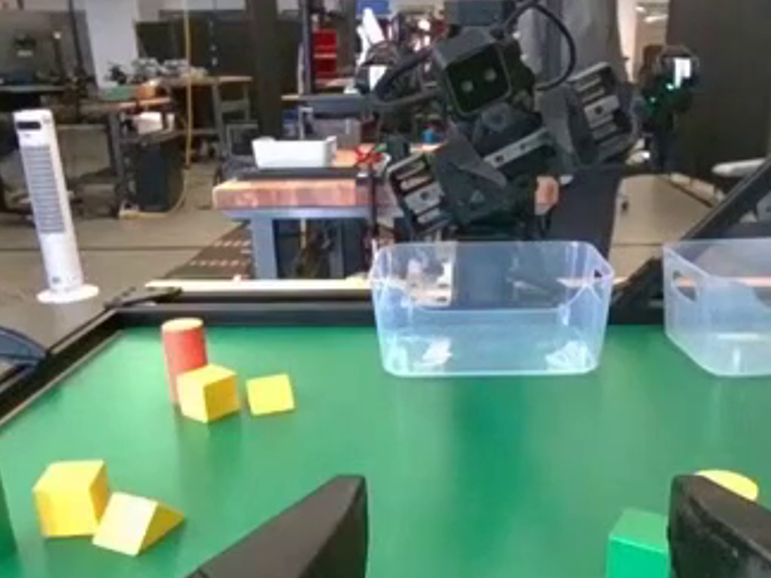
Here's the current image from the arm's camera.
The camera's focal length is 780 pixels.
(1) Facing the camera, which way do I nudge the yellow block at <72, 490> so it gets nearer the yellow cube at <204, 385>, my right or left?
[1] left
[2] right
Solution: 1
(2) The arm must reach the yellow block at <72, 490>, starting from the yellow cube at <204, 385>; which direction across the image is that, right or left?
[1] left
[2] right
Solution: 1
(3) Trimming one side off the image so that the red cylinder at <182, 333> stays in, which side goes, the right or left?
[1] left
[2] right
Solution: 2
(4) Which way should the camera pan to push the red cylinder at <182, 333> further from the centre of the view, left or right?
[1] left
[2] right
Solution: 2
